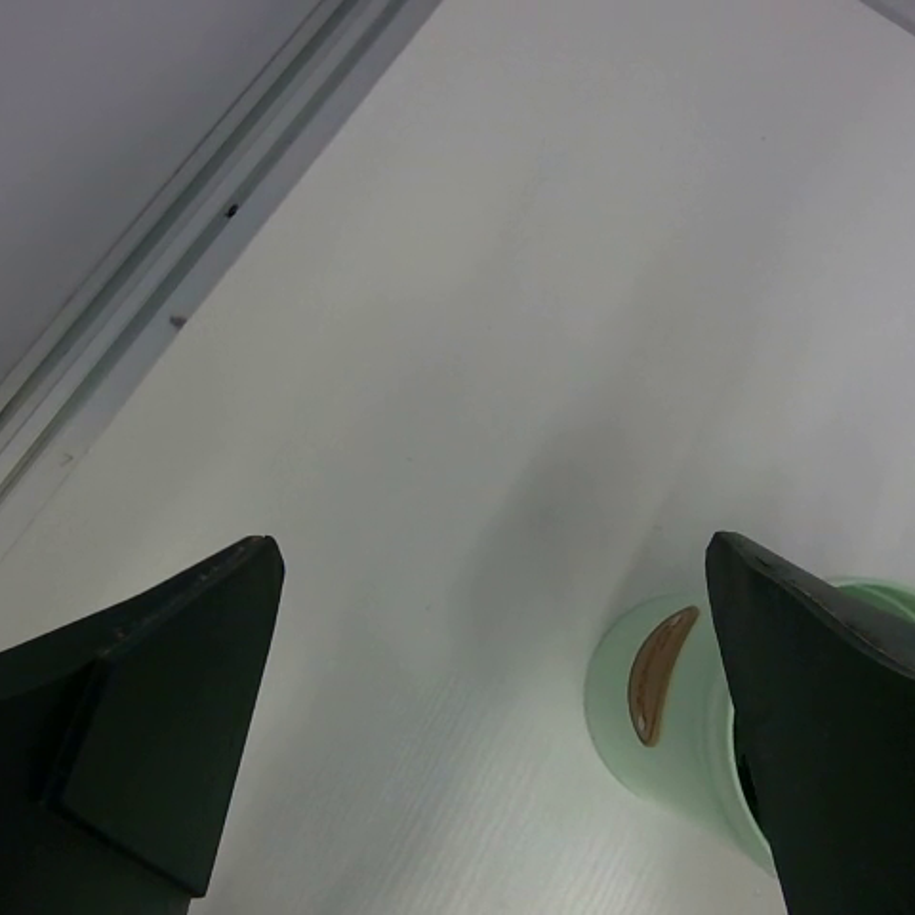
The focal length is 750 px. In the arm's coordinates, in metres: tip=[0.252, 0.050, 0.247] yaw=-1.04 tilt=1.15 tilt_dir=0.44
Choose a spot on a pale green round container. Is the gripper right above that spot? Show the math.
Pale green round container: at (687, 772)
Where the gripper would land: (411, 619)
Offset right in the picture ≈ 0.091 m
Offset up in the picture ≈ -0.059 m
Picture right, in the arm's axes = (cos(yaw), sin(yaw)) = (cos(-1.04), sin(-1.04)) = (0.506, -0.862)
Picture up, in the arm's axes = (-sin(yaw), cos(yaw)) = (0.862, 0.506)
Move = offset right × picture right + offset up × picture up = 0.091 × (0.506, -0.862) + (-0.059) × (0.862, 0.506) = (-0.005, -0.108) m
Goal = tip + move = (0.252, 0.050) + (-0.005, -0.108) = (0.247, -0.058) m
Distance to move = √((-0.005)² + (-0.108)²) = 0.108 m
Lined up (within 0.02 m)? 0.108 ≥ 0.02, so no
